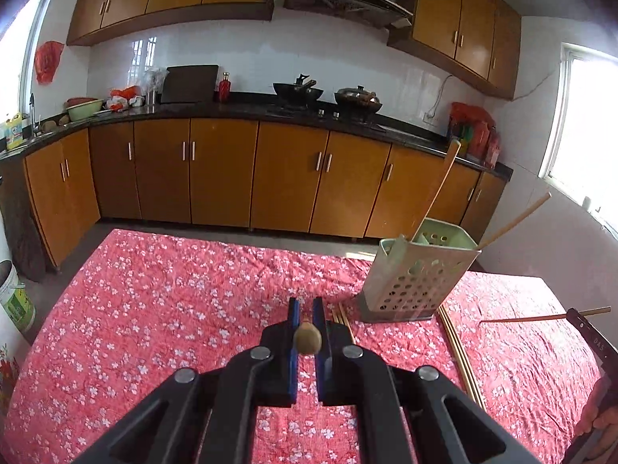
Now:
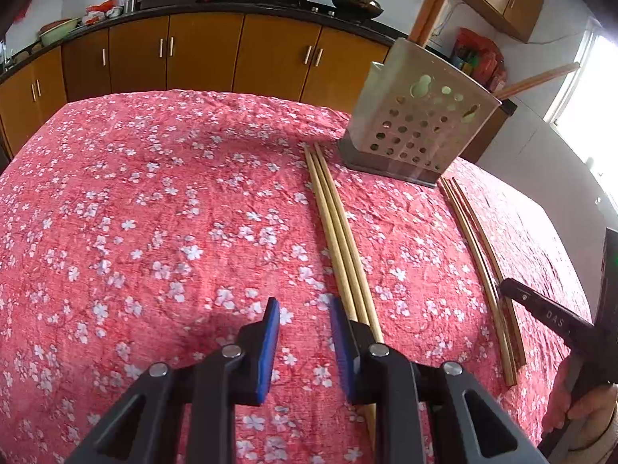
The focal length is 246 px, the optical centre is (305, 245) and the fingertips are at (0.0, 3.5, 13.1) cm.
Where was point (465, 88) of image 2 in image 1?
[450, 256]
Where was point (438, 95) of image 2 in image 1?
[429, 267]
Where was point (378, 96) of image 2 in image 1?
[384, 275]
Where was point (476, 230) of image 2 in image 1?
[465, 345]
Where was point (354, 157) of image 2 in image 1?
[368, 315]
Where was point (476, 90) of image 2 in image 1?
[459, 253]
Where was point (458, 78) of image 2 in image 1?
[445, 251]
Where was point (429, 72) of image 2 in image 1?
[421, 256]
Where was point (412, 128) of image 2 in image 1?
[410, 291]
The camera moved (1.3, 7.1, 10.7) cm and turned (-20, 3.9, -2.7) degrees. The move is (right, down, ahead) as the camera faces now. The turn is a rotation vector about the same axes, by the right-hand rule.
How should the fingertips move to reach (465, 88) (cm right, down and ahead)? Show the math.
Same point in image 1: (450, 256)
Lens distortion: too large to triangulate
Depth by eye ≈ 15.2 cm
Right of the camera ≈ 14.4 cm
Down from the camera ≈ -14.2 cm
Offset = (right, down, depth) − fingertips = (14.4, -14.2, 15.2) − (0.0, 3.5, 13.1) = (14.4, -17.7, 2.1) cm
Between the fingers? no
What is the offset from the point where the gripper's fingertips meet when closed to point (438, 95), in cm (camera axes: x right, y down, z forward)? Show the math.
Same point in image 1: (429, 267)
Lens distortion: too large to triangulate
Depth by eye ≈ 16.4 cm
Right of the camera ≈ 11.8 cm
Down from the camera ≈ -13.3 cm
Offset = (right, down, depth) − fingertips = (11.8, -13.3, 16.4) − (0.0, 3.5, 13.1) = (11.8, -16.8, 3.3) cm
Between the fingers? no
